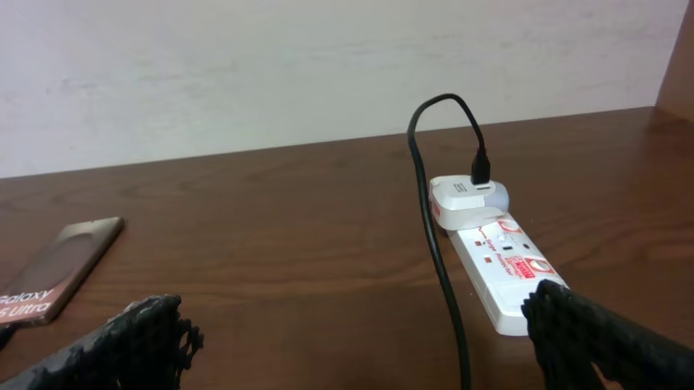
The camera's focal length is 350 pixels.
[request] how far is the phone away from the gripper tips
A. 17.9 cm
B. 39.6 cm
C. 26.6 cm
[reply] B. 39.6 cm
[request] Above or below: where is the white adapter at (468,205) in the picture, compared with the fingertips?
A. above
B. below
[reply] A. above
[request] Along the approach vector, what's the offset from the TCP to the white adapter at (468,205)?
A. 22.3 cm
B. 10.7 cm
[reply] A. 22.3 cm
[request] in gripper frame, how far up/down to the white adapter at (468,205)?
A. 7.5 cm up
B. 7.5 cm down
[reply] B. 7.5 cm down
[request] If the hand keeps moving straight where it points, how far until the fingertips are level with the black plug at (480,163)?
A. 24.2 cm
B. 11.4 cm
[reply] A. 24.2 cm
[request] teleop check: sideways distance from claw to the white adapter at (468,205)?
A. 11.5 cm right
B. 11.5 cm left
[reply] A. 11.5 cm right
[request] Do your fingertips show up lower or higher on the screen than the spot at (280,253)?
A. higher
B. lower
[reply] B. lower
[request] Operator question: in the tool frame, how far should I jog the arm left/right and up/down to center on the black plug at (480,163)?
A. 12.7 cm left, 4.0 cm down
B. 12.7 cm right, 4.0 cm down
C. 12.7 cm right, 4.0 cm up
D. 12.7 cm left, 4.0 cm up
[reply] B. 12.7 cm right, 4.0 cm down
